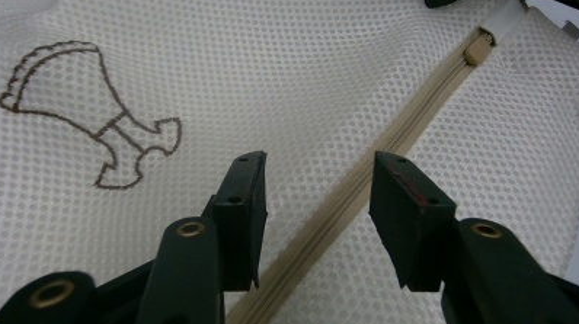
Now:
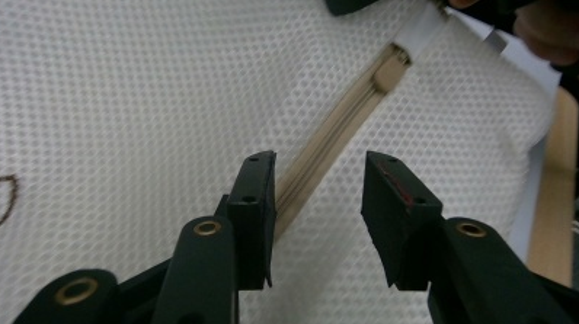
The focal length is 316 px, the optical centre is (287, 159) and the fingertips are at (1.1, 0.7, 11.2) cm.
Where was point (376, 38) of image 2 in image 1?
[466, 22]
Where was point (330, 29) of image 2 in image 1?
[427, 16]
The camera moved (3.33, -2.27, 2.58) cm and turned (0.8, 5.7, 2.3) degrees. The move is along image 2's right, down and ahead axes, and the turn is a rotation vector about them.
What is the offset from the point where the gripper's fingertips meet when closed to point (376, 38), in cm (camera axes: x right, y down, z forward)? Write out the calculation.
Match in image 1: (466, 22)
Lens distortion: small
With the camera's turn undone = (466, 22) rotated by (-0.8, -5.7, -2.3) degrees = (421, 28)
Parallax in x = 421 - 376 = 45 px
Pixels from centre = 421 - 287 = 134 px
Depth = (focal length * move right - pixels from centre * move ahead) / parallax = (316 * 3.33 - 134 * 2.58) / 45 = (1052.28 - 345.72) / 45 = 706.56 / 45 = 15.7 cm
Right of the camera = (x - centre x) * depth / focal length = (376 - 287) * 15.7 / 316 = 4.4 cm
Down from the camera = (y - centre y) * depth / focal length = (38 - 159) * 15.7 / 316 = -6.0 cm
Offset = (right, down, depth) - fingertips = (4.4, -6.0, 15.7) - (1.1, 0.7, 11.2) = (3.3, -6.7, 4.5) cm
Is that point where the fingertips would close? no
